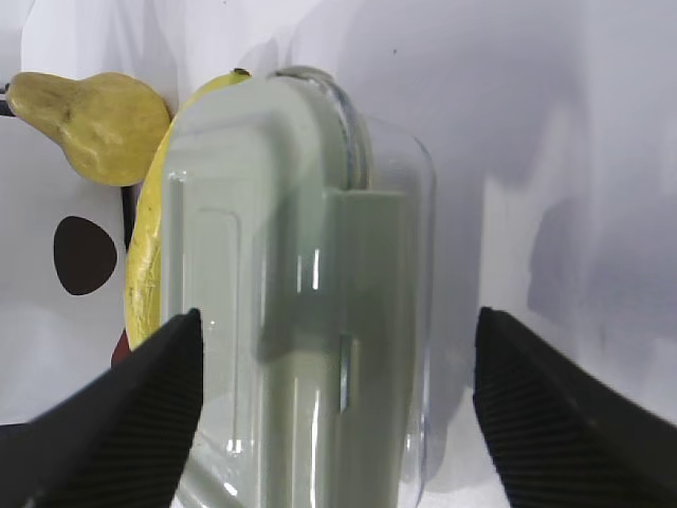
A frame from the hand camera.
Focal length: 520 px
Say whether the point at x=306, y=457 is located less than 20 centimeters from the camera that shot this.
Yes.
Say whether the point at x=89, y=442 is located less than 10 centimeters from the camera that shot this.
Yes.
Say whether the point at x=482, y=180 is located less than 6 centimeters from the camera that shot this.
No.
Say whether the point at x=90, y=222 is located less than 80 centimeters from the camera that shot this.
Yes.
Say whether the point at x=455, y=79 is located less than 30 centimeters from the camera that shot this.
Yes.
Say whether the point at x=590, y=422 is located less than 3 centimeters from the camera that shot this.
No.
